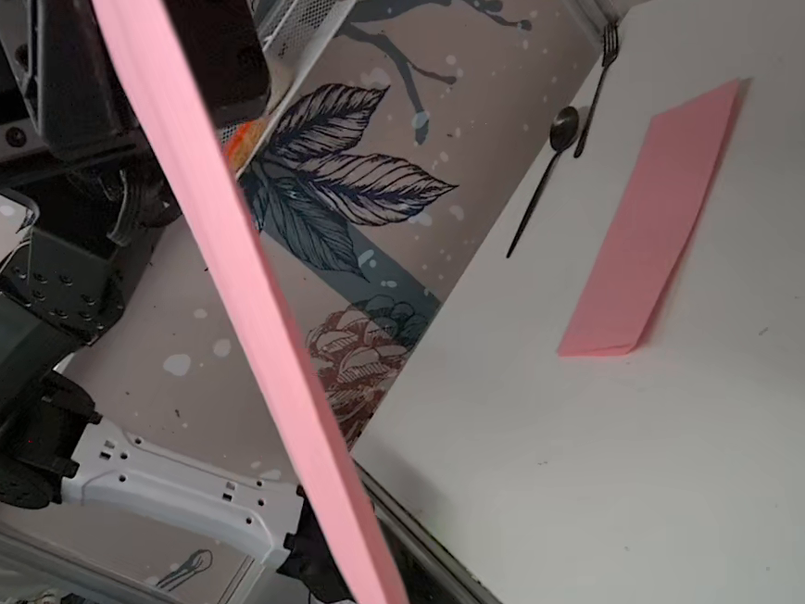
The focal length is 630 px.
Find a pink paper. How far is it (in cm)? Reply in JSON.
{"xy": [687, 132], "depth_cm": 65.8}
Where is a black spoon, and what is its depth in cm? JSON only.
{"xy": [564, 128], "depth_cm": 81.7}
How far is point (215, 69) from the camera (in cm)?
19.2
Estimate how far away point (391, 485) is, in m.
0.750
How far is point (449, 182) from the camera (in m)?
0.924
